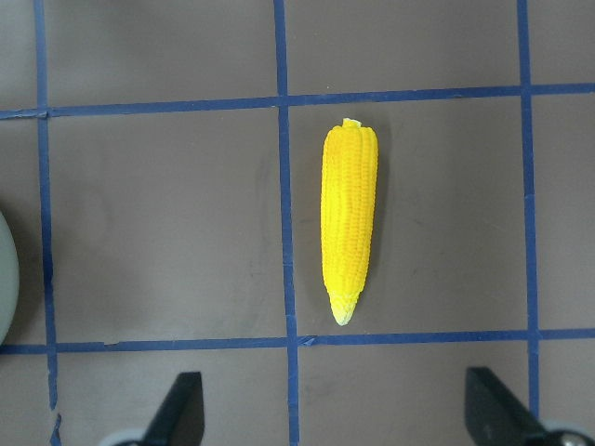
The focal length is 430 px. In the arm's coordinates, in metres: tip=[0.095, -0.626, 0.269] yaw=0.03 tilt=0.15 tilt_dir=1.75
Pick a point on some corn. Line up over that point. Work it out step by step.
Corn: pixel (350, 157)
Where the gripper would land: (320, 294)
Offset right in the picture ≈ 0.027 m
Offset up in the picture ≈ 0.124 m
Picture right, in the arm's axes = (cos(yaw), sin(yaw)) = (cos(0.03), sin(0.03)) = (1.000, 0.030)
Picture up, in the arm's axes = (-sin(yaw), cos(yaw)) = (-0.030, 1.000)
Move = offset right × picture right + offset up × picture up = 0.027 × (1.000, 0.030) + 0.124 × (-0.030, 1.000) = (0.023, 0.125) m
New position = tip + move = (0.095, -0.626) + (0.023, 0.125) = (0.118, -0.501) m
Distance to move = √(0.023² + 0.125²) = 0.127 m
Lined up before the move (within 0.02 m)? 0.127 ≥ 0.02, so no
